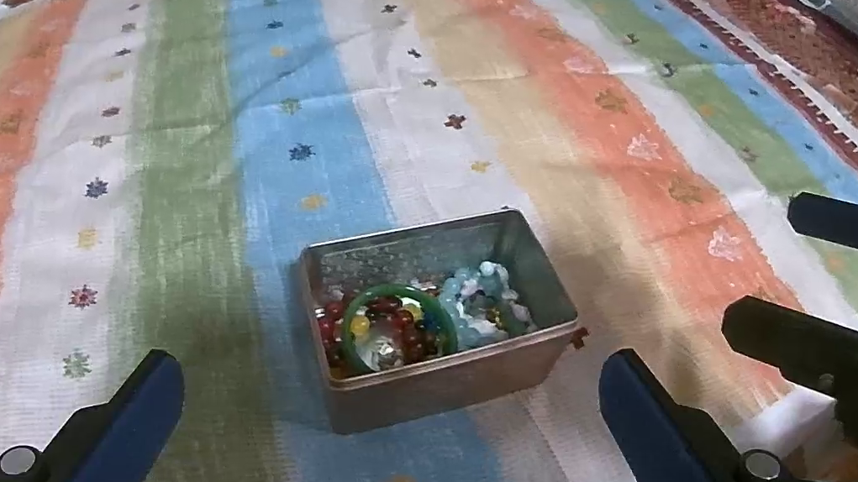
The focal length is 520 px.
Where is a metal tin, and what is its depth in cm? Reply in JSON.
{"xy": [509, 365], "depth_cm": 26.9}
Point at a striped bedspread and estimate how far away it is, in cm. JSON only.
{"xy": [98, 172], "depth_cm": 40.7}
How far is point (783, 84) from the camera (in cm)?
59.2
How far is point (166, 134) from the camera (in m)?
0.444
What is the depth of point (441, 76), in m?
0.511
